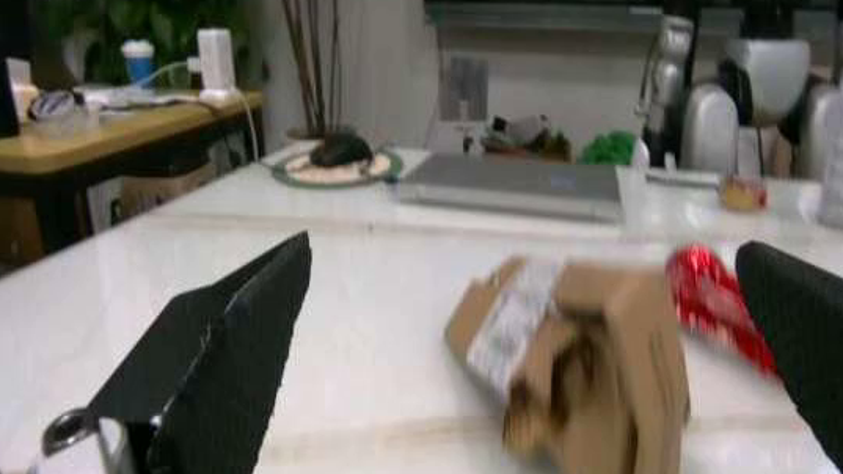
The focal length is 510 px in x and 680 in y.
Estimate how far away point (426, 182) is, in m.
0.715
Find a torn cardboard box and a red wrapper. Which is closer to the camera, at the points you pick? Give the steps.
Torn cardboard box: pixel (575, 342), depth ≈ 28.9 cm
Red wrapper: pixel (711, 306), depth ≈ 40.9 cm
Compare the depths: 28.9 < 40.9
Answer: torn cardboard box
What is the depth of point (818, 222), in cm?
66.5
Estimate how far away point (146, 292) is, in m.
0.493
